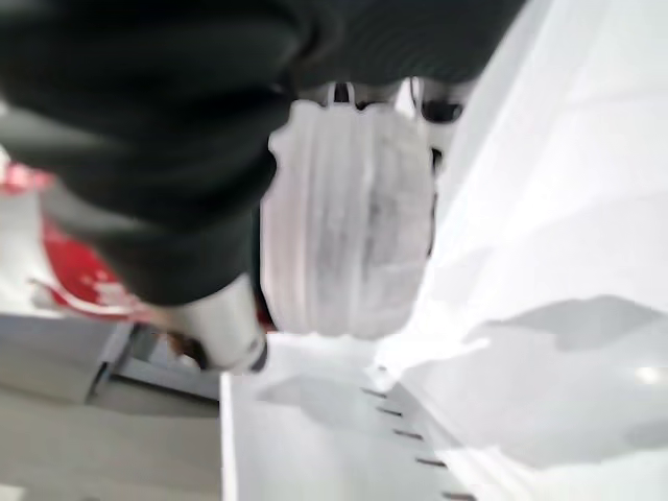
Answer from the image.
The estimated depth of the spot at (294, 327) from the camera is 10.4 cm.
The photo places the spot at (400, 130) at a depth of 9.3 cm.
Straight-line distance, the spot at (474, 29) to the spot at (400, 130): 3.1 cm.
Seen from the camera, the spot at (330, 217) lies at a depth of 9.1 cm.
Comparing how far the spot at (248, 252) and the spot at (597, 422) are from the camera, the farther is the spot at (597, 422).
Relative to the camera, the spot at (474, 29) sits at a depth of 6.4 cm.
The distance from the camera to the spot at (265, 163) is 6.1 cm.
